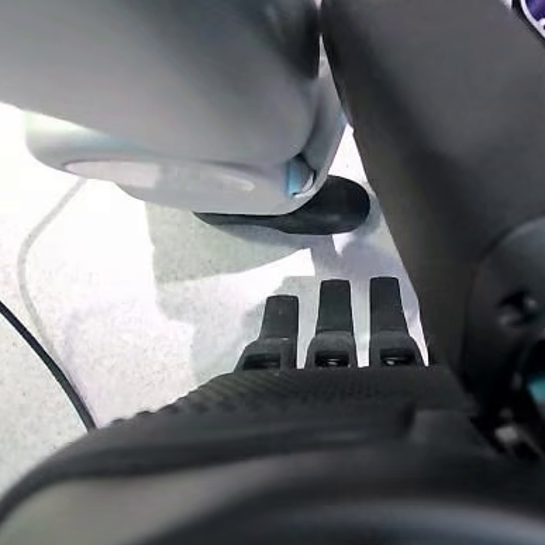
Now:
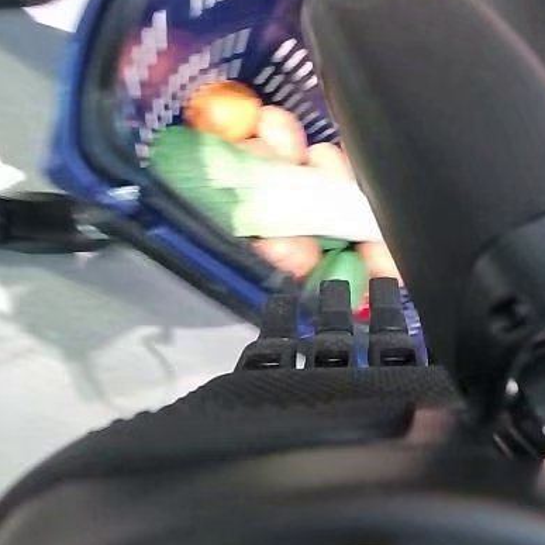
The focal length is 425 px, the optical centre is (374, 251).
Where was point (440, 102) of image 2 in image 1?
moved
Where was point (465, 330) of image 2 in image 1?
on the gripper
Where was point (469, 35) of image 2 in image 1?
moved
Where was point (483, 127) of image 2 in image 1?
moved
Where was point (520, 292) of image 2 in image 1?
on the gripper
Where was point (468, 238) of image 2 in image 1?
on the gripper
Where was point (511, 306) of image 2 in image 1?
on the gripper
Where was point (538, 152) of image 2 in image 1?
on the gripper
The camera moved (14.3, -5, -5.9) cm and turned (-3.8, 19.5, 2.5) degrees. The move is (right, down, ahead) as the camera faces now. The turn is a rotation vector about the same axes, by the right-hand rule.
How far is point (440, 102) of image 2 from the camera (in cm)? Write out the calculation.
Same point in image 1: it moved, so can't triangulate
Depth ≈ 6.7 cm
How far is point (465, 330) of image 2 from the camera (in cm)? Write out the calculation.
Same point in image 1: it moves with the camera, so can't triangulate
Depth ≈ 6.0 cm
